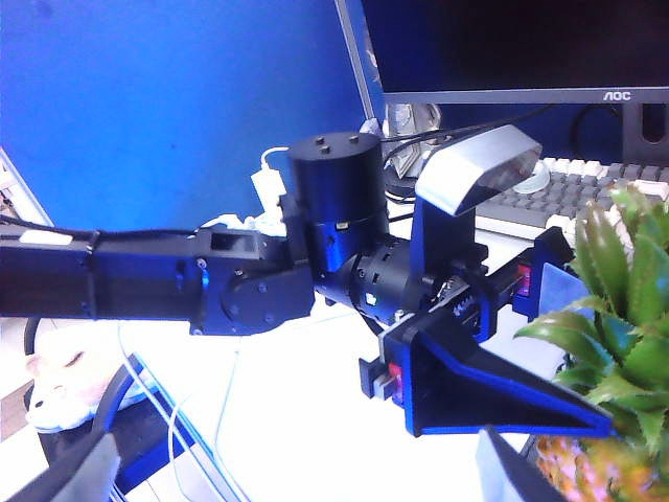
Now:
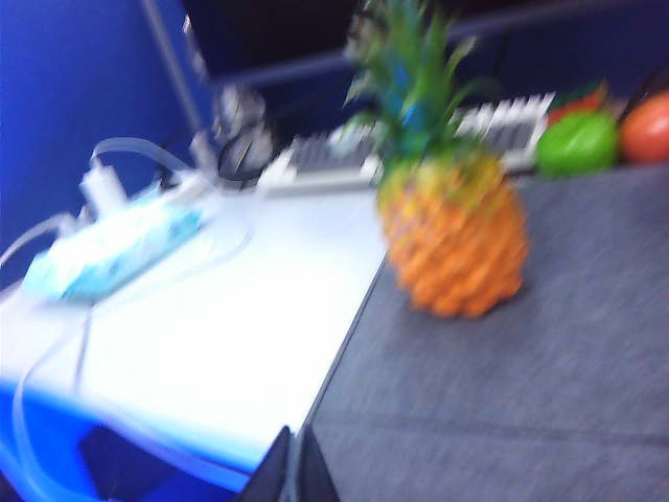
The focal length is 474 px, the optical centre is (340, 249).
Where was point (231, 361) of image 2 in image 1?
[353, 485]
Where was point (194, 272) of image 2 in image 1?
[337, 321]
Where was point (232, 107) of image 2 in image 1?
[404, 114]
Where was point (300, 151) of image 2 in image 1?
hidden
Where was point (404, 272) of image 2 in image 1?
out of view
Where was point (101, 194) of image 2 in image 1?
[266, 197]
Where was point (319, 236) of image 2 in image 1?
hidden
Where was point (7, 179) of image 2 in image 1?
[186, 179]
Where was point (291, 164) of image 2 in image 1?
hidden
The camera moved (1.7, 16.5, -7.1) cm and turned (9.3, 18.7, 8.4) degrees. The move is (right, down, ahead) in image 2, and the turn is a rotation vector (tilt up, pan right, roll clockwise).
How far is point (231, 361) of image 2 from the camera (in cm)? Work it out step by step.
Match in image 1: (353, 485)
Lens distortion: small
Corrected for the turn = (353, 485) rotated by (-9.3, -18.7, -8.4) degrees = (234, 608)
Parallax in y = 608 - 361 = 247 px
Pixels from centre = 608 - 249 = 359 px
Depth = (focal length × move down - pixels from centre × move ahead) / parallax = (474 × 16.5 - 359 × (-7.1)) / 247 = (7821 - (-2548.9)) / 247 = 10369.9 / 247 = 42.0 cm
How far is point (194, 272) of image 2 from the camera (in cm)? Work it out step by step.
Match in image 1: (337, 321)
Lens distortion: small
Corrected for the turn = (337, 321) rotated by (-9.3, -18.7, -8.4) degrees = (191, 421)
Parallax in y = 421 - 272 = 149 px
Pixels from centre = 421 - 249 = 172 px
Depth = (focal length × move down - pixels from centre × move ahead) / parallax = (474 × 16.5 - 172 × (-7.1)) / 149 = (7821 - (-1221.2)) / 149 = 9042.2 / 149 = 60.7 cm
